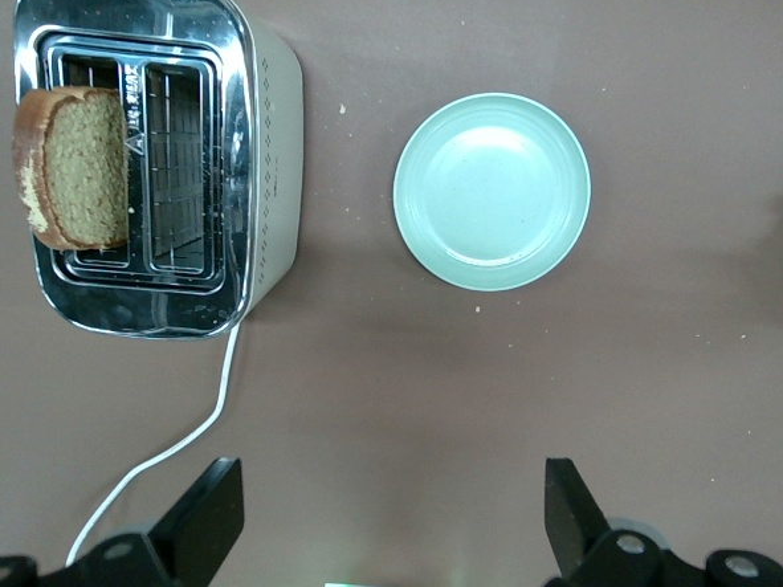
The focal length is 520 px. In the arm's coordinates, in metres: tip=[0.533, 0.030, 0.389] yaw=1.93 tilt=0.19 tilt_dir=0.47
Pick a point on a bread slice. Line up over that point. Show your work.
Bread slice: at (69, 155)
Spot straight below the gripper: (410, 236)
Error right in the image: about -0.206 m
Error up in the image: about 0.093 m
Image right, in the arm's axes = (cos(yaw), sin(yaw)) = (cos(1.93), sin(1.93)) = (-0.352, 0.936)
Image up, in the arm's axes = (-sin(yaw), cos(yaw)) = (-0.936, -0.352)
Move = error right * image right + error up * image up = -0.206 * (-0.352, 0.936) + 0.093 * (-0.936, -0.352) = (-0.015, -0.226) m
Goal = tip + move = (0.533, 0.030) + (-0.015, -0.226) = (0.518, -0.196) m
Distance to move = sqrt((-0.015)^2 + (-0.226)^2) = 0.226 m
Lined up already (within 0.02 m)? 0.226 >= 0.02, so no
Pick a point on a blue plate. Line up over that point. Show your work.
Blue plate: at (493, 186)
Spot straight below the gripper: (410, 236)
Error right in the image: about 0.086 m
Error up in the image: about 0.048 m
Image right, in the arm's axes = (cos(yaw), sin(yaw)) = (cos(1.93), sin(1.93)) = (-0.352, 0.936)
Image up, in the arm's axes = (-sin(yaw), cos(yaw)) = (-0.936, -0.352)
Move = error right * image right + error up * image up = 0.086 * (-0.352, 0.936) + 0.048 * (-0.936, -0.352) = (-0.075, 0.064) m
Goal = tip + move = (0.533, 0.030) + (-0.075, 0.064) = (0.458, 0.094) m
Distance to move = sqrt((-0.075)^2 + 0.064^2) = 0.099 m
Lined up already (within 0.02 m)? 0.099 >= 0.02, so no
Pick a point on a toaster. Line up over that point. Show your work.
Toaster: at (207, 82)
Spot straight below the gripper: (410, 236)
Error right in the image: about -0.126 m
Error up in the image: about 0.136 m
Image right, in the arm's axes = (cos(yaw), sin(yaw)) = (cos(1.93), sin(1.93)) = (-0.352, 0.936)
Image up, in the arm's axes = (-sin(yaw), cos(yaw)) = (-0.936, -0.352)
Move = error right * image right + error up * image up = -0.126 * (-0.352, 0.936) + 0.136 * (-0.936, -0.352) = (-0.083, -0.166) m
Goal = tip + move = (0.533, 0.030) + (-0.083, -0.166) = (0.450, -0.136) m
Distance to move = sqrt((-0.083)^2 + (-0.166)^2) = 0.186 m
Lined up already (within 0.02 m)? 0.186 >= 0.02, so no
